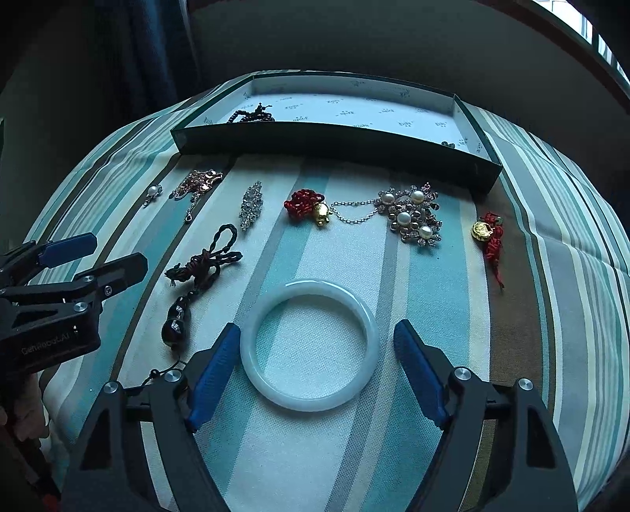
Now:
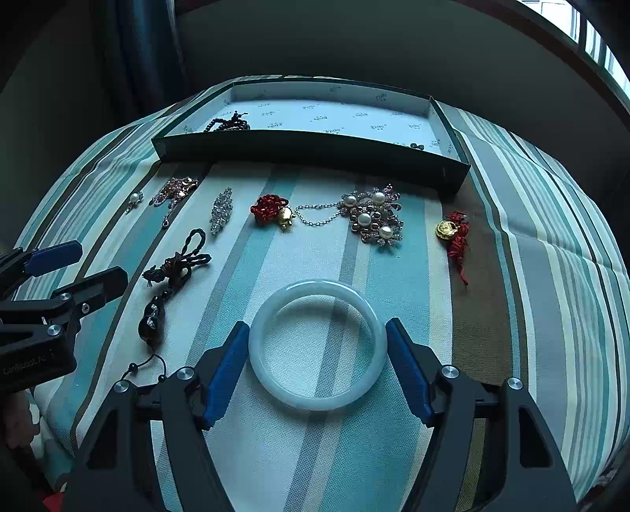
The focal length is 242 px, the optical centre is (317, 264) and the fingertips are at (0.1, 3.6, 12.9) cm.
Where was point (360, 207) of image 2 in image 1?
[399, 206]
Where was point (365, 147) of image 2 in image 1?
[397, 143]
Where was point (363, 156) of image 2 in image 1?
[396, 152]
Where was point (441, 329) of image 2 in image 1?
[480, 332]
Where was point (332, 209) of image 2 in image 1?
[369, 206]
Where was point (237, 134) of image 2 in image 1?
[263, 126]
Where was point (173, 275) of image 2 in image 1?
[200, 274]
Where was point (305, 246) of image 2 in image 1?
[343, 245]
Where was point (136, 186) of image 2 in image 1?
[154, 179]
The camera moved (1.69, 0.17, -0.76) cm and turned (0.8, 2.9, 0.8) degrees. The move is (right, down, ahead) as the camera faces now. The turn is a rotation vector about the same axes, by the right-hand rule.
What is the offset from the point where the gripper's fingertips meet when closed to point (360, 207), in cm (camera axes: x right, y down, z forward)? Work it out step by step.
In image 1: (399, 206)
Lens distortion: too large to triangulate
Depth by eye: about 16.8 cm
Right of the camera: about 3.1 cm
Down from the camera: about -4.1 cm
Offset = (right, down, depth) - fingertips = (3.1, -4.1, 16.8) - (0.1, 3.6, 12.9) = (3.0, -7.7, 3.9) cm
Between the fingers? no
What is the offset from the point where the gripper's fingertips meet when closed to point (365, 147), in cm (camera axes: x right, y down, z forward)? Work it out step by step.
In image 1: (397, 143)
Lens distortion: too large to triangulate
Depth by eye: about 18.0 cm
Right of the camera: about 3.9 cm
Down from the camera: about -9.6 cm
Offset = (right, down, depth) - fingertips = (3.9, -9.6, 18.0) - (0.1, 3.6, 12.9) = (3.8, -13.2, 5.1) cm
Between the fingers? no
